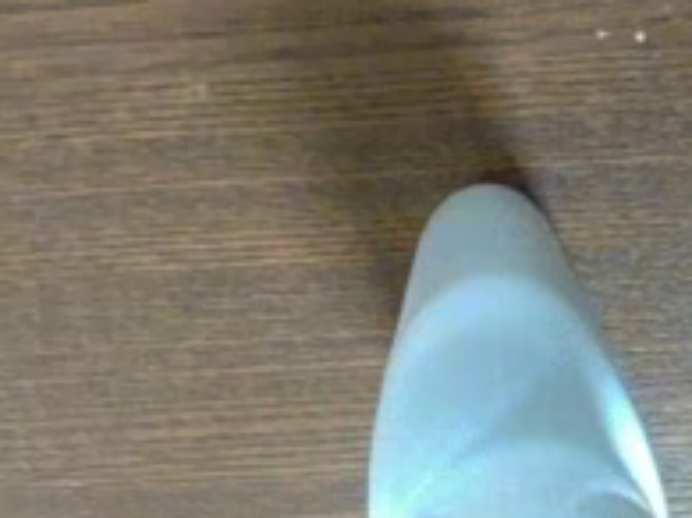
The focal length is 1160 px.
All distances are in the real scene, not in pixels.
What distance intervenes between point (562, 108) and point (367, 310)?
51 millimetres

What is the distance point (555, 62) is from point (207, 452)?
9.7cm

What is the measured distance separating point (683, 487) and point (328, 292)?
7.6cm

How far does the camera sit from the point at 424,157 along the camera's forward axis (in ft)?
0.682

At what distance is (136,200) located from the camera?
0.705 feet

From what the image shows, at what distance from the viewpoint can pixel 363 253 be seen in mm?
212

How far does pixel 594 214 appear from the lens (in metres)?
0.207

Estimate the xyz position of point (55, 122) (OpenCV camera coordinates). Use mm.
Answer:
(-51, -25, 214)

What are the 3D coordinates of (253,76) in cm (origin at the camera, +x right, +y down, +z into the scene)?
(-1.6, -3.3, 20.8)

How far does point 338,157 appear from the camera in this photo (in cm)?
21.0

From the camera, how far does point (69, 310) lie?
22.0 centimetres

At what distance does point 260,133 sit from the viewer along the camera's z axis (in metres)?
0.210

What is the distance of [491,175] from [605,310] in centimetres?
3.3

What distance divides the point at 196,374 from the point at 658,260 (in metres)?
0.088

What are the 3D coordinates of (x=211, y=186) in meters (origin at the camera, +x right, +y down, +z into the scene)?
(-0.024, -0.013, 0.213)

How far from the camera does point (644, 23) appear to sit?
0.199 metres

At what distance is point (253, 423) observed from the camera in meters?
0.221

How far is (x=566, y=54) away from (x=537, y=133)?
0.015 metres
